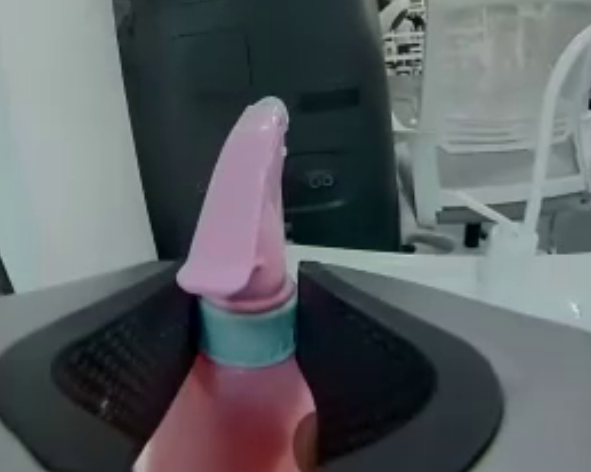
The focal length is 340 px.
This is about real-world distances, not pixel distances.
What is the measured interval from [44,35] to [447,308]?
587mm

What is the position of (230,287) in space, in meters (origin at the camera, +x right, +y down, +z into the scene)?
(-0.016, 0.013, 0.087)

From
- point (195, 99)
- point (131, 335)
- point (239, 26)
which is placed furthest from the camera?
point (195, 99)

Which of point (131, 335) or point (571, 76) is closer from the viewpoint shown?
point (131, 335)

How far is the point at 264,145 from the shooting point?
99 mm

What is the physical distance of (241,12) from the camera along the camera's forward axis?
521 millimetres

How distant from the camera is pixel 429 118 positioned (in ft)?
2.438

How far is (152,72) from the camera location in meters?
0.594

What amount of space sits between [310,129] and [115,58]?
0.401 meters

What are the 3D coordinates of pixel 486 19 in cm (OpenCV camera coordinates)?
(39.9, -39.0, 55.3)

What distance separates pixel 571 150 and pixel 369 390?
0.979 metres

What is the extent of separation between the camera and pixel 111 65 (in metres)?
0.521

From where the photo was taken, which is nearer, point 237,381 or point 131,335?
point 131,335

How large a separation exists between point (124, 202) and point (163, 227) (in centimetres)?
14.4

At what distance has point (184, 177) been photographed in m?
0.701

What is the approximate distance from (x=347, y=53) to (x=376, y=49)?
7.7 centimetres

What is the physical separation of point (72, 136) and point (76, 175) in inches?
2.64

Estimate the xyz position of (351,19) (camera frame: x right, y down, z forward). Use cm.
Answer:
(11.5, -38.6, 54.7)

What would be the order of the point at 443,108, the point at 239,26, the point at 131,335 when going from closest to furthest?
the point at 131,335 < the point at 239,26 < the point at 443,108

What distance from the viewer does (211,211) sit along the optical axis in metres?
0.098

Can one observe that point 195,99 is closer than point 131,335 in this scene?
No

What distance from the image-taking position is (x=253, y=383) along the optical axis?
0.109 meters

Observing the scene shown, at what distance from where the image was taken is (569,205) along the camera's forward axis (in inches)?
30.78
